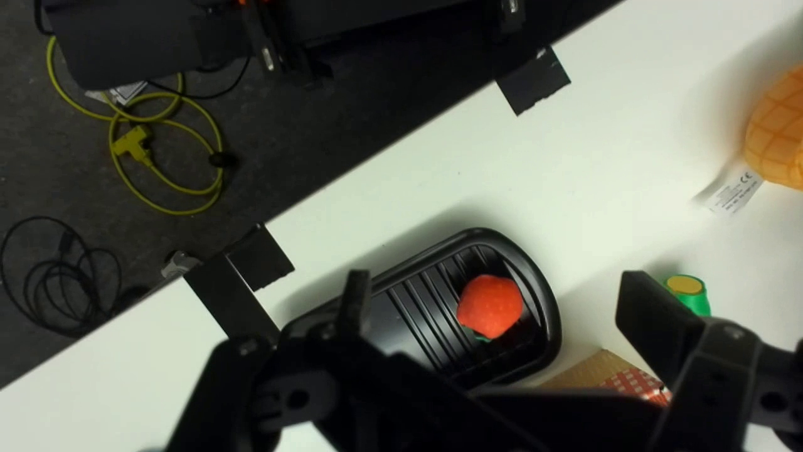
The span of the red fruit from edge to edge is 5.1 cm.
